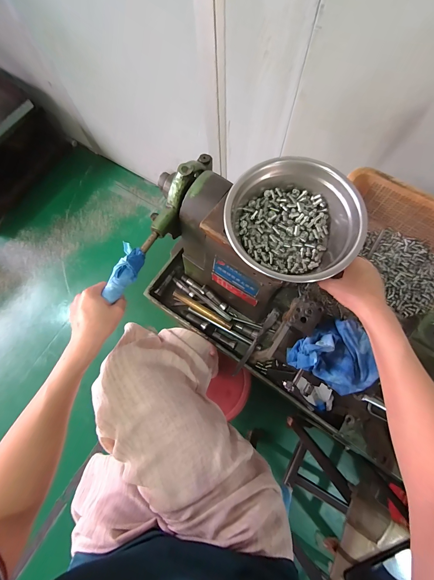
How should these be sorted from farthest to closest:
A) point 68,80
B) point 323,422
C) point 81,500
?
point 68,80 > point 323,422 > point 81,500

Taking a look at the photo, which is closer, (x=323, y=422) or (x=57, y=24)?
(x=323, y=422)

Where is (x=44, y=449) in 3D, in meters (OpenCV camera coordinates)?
(-0.205, 0.190, 0.308)

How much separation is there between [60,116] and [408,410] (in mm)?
1995

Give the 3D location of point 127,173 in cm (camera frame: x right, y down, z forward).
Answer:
(-59.7, -77.8, 172.8)

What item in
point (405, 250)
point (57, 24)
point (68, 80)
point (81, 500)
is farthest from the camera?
point (68, 80)

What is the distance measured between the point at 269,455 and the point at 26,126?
215.6 cm

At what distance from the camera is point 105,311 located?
379 millimetres

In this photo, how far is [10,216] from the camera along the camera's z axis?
1.559 metres

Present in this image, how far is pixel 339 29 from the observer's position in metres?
0.495

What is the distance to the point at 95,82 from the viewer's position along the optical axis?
1272 mm

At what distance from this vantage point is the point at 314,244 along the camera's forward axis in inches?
14.33

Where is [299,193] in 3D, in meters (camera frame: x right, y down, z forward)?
(0.119, -0.138, 0.373)

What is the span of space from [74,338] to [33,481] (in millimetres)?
166

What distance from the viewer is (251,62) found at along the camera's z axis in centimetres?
64.4

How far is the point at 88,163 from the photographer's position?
1.672 meters

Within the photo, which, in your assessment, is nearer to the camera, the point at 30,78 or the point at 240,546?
the point at 240,546

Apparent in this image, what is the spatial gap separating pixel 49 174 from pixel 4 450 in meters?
1.911

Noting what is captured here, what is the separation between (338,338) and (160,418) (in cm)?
28.1

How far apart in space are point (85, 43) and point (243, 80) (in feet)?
3.001

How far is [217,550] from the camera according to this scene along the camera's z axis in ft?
1.125

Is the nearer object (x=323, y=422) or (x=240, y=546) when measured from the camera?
(x=240, y=546)

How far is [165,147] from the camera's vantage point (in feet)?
5.093
